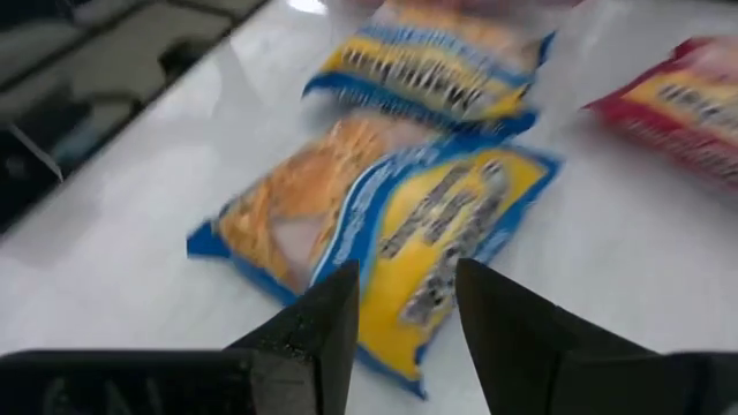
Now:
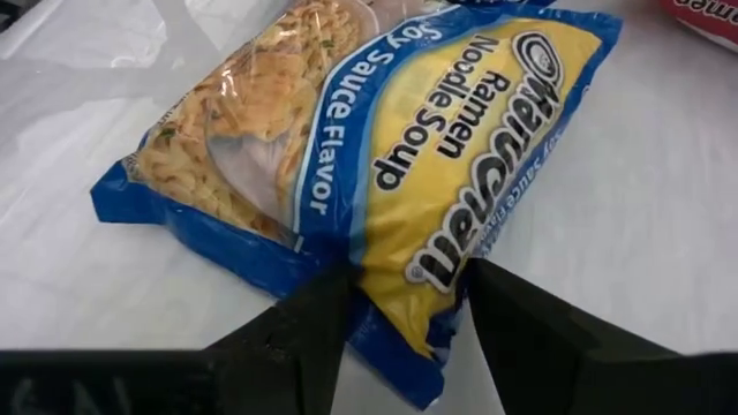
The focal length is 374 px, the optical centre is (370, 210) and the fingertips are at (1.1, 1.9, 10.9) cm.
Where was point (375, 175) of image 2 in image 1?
[379, 249]
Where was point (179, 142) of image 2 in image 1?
[249, 216]
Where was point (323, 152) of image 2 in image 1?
[346, 232]
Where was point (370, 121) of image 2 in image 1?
[381, 214]
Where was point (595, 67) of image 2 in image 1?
[539, 189]
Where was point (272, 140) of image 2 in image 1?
[313, 219]
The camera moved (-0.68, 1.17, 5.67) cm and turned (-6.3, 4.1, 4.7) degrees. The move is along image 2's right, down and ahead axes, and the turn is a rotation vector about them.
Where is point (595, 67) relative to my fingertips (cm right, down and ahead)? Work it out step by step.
In image 1: (539, 189)
Lens distortion: small
With the camera's turn undone = (539, 189) rotated by (6.3, -4.1, -4.7) degrees = (506, 136)
Parallax in x = 506 − 595 = -89 px
Pixels from centre = 506 − 370 = 136 px
Depth = (focal length × move right − pixels from centre × move ahead) / parallax = (374 × (-0.68) − 136 × 5.67) / (-89) = (-254.32 − 771.12) / (-89) = -1025.44 / (-89) = 11.5 cm
Right of the camera = (x − centre x) × depth / focal length = (595 − 370) × 11.5 / 374 = 6.9 cm
Down from the camera = (y − centre y) × depth / focal length = (67 − 210) × 11.5 / 374 = -4.4 cm
Offset = (right, down, depth) − fingertips = (6.9, -4.4, 11.5) − (1.1, 1.9, 10.9) = (5.8, -6.3, 0.6) cm
Between the fingers? no
